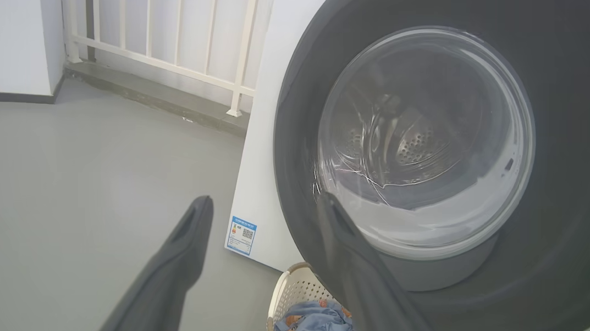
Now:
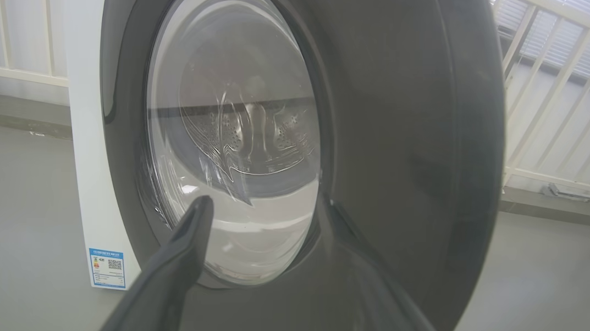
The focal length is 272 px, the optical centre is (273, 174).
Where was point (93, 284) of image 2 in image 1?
[226, 246]
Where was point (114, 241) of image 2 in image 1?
[254, 215]
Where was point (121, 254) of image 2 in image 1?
[255, 227]
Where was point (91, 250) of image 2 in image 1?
[234, 218]
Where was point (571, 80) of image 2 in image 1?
out of view
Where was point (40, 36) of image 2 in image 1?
[203, 42]
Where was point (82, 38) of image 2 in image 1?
[275, 55]
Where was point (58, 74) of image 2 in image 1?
[209, 73]
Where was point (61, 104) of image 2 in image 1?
[205, 97]
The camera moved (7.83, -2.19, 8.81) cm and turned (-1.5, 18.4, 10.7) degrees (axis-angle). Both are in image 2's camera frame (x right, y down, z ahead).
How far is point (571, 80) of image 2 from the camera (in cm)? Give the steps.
In image 1: out of view, so can't triangulate
Depth by eye ≈ 136.2 cm
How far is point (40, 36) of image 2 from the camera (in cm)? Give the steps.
In image 1: (203, 42)
Lens distortion: too large to triangulate
Depth by eye ≈ 113.7 cm
